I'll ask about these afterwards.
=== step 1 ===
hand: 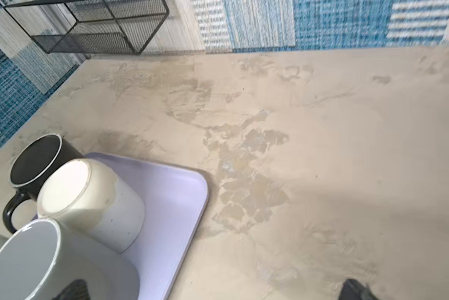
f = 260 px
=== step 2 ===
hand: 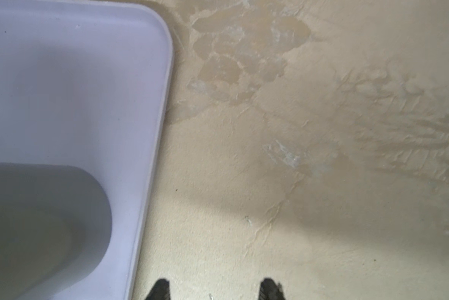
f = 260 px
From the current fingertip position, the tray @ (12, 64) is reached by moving 16.2 cm left, 5.2 cm up and 15.7 cm forward.
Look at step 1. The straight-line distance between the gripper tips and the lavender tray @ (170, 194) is 26.1 cm.
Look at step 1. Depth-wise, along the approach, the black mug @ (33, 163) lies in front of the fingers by 22.4 cm.
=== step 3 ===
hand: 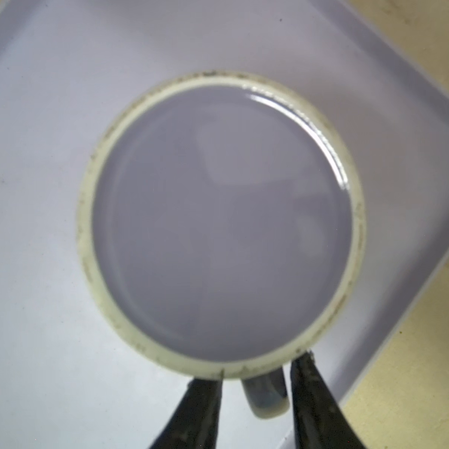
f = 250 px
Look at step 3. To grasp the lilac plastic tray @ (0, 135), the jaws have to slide left.
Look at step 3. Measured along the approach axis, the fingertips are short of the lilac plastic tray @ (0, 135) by 8.8 cm.
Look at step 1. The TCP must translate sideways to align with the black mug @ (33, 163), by 22.4 cm left.
